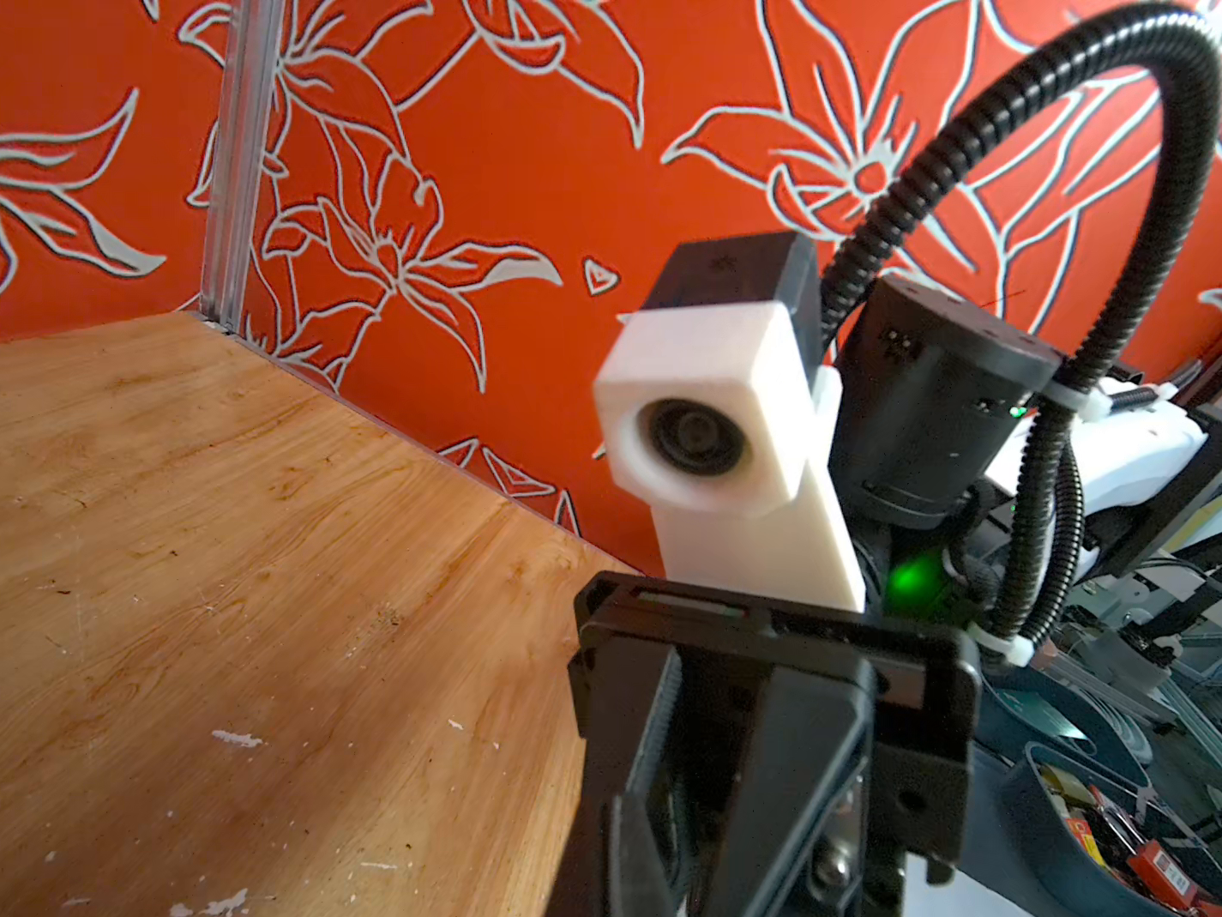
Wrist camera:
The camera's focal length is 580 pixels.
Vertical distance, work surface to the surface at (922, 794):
291 mm
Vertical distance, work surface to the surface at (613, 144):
364 mm
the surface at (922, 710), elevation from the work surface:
309 mm
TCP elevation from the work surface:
291 mm
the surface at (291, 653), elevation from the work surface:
0 mm
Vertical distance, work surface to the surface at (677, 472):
331 mm
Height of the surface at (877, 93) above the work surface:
500 mm
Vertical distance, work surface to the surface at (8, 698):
0 mm
